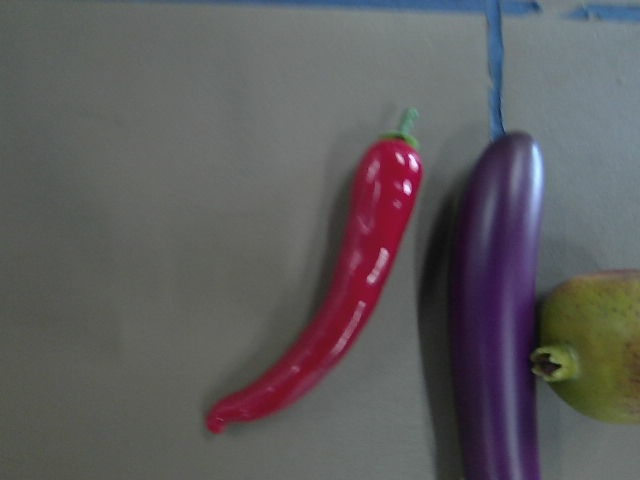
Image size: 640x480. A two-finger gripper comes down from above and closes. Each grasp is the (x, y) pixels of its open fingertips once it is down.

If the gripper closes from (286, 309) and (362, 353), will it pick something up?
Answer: Yes

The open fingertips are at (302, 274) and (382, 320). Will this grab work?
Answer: Yes

